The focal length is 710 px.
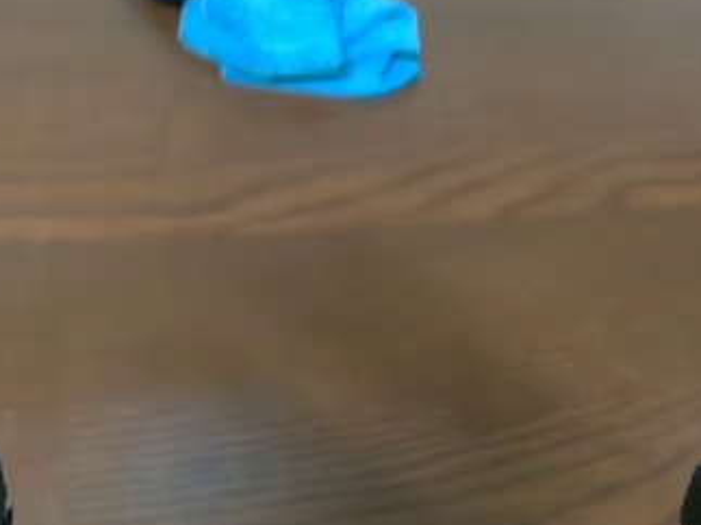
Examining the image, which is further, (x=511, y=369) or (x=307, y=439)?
(x=511, y=369)

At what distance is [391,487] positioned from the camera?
10.88 inches

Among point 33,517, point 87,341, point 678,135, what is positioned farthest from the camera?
point 678,135

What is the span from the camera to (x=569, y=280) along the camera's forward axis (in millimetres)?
360

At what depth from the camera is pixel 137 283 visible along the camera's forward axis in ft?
1.065

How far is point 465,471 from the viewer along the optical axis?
28.4 centimetres

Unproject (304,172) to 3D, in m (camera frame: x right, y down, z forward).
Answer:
(-0.025, -0.050, 0.388)

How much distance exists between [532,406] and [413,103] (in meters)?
0.216

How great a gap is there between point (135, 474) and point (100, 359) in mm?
55

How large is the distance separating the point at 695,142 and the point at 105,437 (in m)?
0.395

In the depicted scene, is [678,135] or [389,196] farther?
[678,135]

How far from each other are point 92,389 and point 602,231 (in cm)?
27.3

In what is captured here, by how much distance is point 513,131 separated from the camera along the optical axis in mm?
438

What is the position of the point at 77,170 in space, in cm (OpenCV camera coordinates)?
(-14.4, -4.9, 36.7)

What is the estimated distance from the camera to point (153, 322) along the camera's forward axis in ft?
1.024

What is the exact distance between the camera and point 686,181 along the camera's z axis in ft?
1.401

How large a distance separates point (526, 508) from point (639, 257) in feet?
0.543

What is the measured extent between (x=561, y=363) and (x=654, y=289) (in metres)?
0.078

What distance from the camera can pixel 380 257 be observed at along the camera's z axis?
1.165 feet

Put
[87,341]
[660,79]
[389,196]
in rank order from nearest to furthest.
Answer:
[87,341]
[389,196]
[660,79]

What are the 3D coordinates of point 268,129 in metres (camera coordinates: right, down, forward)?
(-0.048, -0.078, 0.410)

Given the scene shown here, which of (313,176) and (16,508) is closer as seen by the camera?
(16,508)

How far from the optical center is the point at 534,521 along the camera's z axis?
275mm
